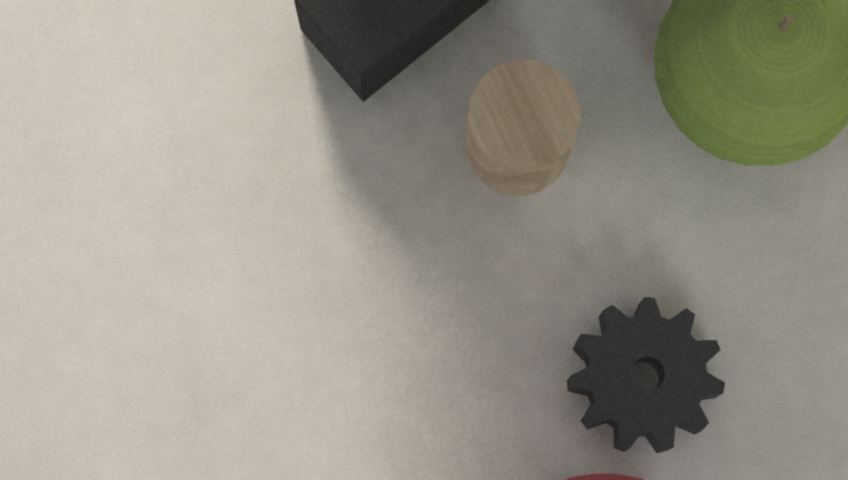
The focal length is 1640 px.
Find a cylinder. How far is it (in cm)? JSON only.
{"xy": [521, 127], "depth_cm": 57.9}
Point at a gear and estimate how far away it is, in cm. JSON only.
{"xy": [669, 363], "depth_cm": 59.0}
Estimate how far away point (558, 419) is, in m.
0.603
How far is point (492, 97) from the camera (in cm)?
58.2
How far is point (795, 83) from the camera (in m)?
0.559
